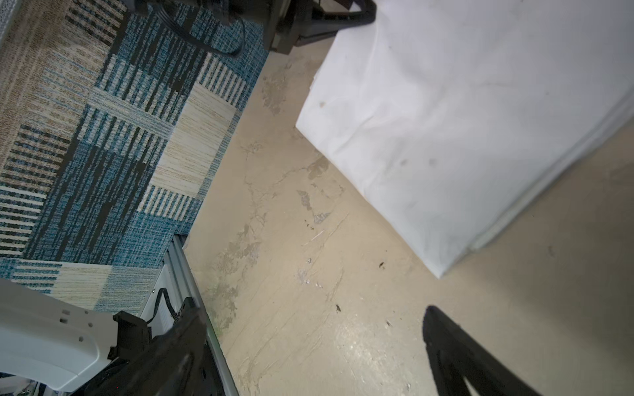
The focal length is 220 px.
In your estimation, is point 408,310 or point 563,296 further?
point 408,310

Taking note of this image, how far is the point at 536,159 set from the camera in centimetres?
16.0

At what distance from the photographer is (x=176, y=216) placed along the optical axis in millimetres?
593

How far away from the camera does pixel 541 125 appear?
159 millimetres

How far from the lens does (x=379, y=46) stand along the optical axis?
21.5cm

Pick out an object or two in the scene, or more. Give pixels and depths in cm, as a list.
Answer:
- white t-shirt (463, 119): 18.6 cm

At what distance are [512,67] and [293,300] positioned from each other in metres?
0.30

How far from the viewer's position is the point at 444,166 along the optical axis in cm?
19.4

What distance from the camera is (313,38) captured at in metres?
0.21

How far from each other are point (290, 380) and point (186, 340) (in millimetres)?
221

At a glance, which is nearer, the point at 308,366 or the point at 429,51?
the point at 429,51

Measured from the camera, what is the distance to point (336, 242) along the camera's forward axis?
0.26 metres

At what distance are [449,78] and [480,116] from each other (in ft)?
0.14

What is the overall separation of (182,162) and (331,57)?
1.548 ft

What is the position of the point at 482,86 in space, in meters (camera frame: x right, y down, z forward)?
(0.136, -0.082, 0.178)

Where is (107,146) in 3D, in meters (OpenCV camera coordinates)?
(-0.429, -0.097, 0.463)

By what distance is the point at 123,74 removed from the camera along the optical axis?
1.445 ft

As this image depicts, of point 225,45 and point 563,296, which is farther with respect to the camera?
point 225,45
